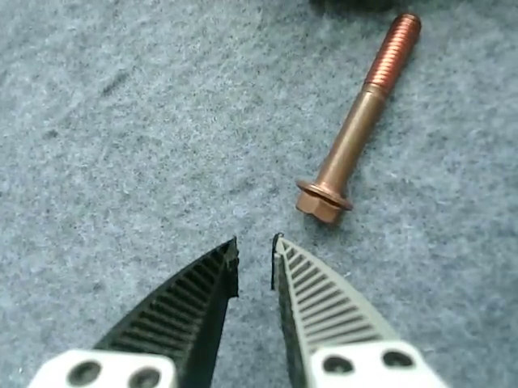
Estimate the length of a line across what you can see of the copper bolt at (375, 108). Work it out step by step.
Physical size ≈ 7.0 cm
Edge pixels: (312, 214), (418, 38)
Size in the image = √((418 − 312)² + (214 − 38)²) = 205 px
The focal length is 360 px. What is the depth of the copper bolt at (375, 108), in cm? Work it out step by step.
Depth = focal length × physical size ÷ size in the image = 360 × 7.0 ÷ 205 = 12.3 cm
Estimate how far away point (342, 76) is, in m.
0.13
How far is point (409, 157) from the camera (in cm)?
12.5
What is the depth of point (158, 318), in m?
0.09
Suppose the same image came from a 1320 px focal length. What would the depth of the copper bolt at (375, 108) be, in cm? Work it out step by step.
Depth = focal length × physical size ÷ size in the image = 1320 × 7.0 ÷ 205 = 45.1 cm
